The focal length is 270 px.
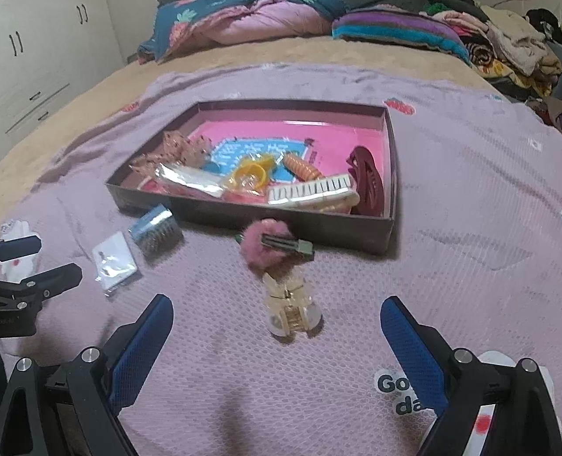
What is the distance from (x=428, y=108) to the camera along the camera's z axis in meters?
0.387

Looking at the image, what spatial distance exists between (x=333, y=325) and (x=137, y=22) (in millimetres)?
2990

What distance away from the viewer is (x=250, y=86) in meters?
0.500

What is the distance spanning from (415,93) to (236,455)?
0.595 m

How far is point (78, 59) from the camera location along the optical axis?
157.0cm

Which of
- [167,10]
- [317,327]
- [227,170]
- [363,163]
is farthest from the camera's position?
[167,10]

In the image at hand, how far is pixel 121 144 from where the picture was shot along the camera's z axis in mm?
391

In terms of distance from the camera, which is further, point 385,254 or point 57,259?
point 57,259

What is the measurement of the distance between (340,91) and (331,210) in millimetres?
335

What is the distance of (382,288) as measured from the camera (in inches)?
7.43

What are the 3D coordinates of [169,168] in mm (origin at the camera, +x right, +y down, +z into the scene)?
(-122, -65, 273)

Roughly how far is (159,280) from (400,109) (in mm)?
425

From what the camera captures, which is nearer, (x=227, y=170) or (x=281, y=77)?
(x=227, y=170)

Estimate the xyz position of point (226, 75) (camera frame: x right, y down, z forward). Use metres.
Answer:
(-0.135, -0.379, 0.583)

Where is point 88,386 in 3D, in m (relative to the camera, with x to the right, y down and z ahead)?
(-0.053, 0.045, 0.051)

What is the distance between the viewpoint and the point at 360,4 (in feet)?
4.347

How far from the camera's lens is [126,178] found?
29.3cm

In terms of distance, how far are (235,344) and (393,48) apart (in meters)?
1.129

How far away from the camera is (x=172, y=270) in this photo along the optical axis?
0.219 m

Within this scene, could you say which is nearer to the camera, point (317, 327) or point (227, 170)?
point (317, 327)

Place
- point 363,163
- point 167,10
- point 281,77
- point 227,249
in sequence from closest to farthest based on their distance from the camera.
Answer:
point 227,249, point 363,163, point 281,77, point 167,10

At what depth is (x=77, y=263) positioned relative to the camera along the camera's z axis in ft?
0.763

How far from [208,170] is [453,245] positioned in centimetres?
27.2
